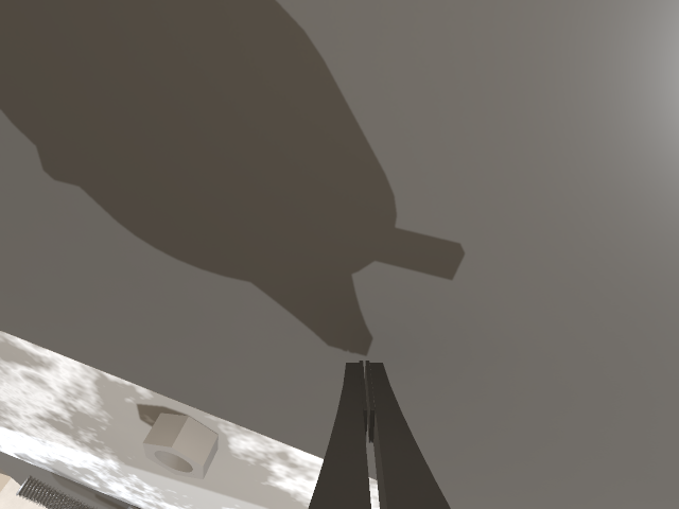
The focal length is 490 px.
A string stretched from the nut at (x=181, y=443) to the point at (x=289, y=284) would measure 131 mm.
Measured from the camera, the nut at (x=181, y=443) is 236 mm away.
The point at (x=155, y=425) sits 246 mm from the camera.
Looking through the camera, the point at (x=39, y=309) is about 213 mm away.
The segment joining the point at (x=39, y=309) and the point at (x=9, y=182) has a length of 75 mm.
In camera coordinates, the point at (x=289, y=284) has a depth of 154 mm.
